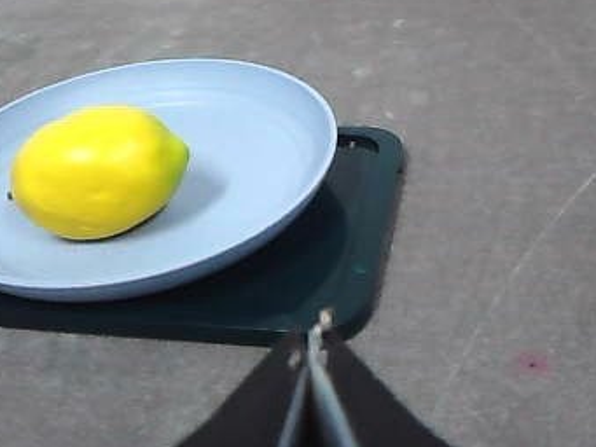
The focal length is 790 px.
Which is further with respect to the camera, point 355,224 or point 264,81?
point 264,81

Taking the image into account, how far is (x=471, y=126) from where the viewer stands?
1.427ft

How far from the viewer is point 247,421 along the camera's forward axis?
9.6 centimetres

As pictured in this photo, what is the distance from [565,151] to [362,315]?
0.162m

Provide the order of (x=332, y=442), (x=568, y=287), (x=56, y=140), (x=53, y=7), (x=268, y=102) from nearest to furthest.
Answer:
(x=332, y=442), (x=568, y=287), (x=56, y=140), (x=268, y=102), (x=53, y=7)

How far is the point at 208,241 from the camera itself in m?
0.355

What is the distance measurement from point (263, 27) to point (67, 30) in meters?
0.158

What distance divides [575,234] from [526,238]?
0.070 ft

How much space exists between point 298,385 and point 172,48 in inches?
19.59

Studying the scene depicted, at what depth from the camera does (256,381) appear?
0.355 ft

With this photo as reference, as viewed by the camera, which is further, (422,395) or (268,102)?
(268,102)

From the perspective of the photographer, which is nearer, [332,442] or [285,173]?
[332,442]

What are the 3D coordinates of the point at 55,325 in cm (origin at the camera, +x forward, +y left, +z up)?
(33.0, 10.1, -4.2)

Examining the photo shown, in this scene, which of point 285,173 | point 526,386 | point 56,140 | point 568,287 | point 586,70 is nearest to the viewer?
point 526,386

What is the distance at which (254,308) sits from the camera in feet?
1.057

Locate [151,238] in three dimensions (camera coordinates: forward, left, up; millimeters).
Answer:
(363, 67, -7)

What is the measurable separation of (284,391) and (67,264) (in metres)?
0.267

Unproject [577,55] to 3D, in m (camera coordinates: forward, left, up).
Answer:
(0.495, -0.177, 0.107)

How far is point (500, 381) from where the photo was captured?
0.932 feet

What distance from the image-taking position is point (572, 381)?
0.921ft

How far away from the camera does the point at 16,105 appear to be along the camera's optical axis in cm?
43.5

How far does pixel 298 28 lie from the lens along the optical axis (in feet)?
1.898

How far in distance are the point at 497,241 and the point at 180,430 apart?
0.160 meters
